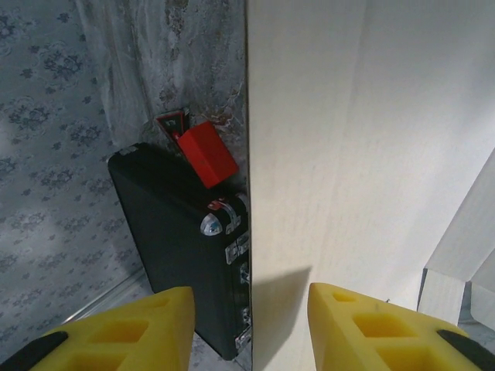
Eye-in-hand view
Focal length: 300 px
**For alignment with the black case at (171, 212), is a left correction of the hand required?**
Yes

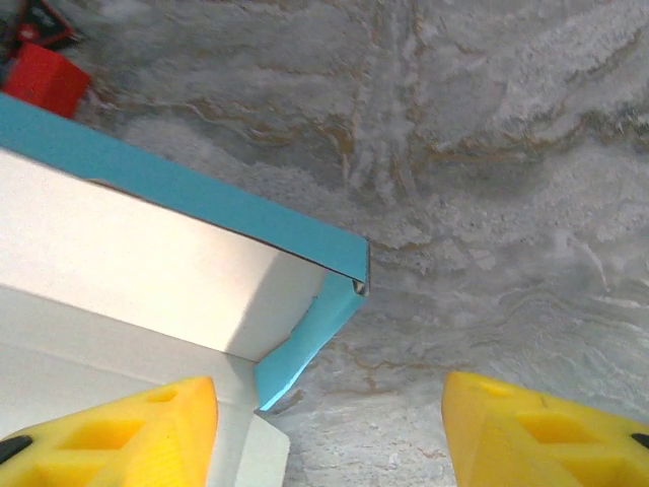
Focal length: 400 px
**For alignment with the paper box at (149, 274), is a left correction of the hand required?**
Yes

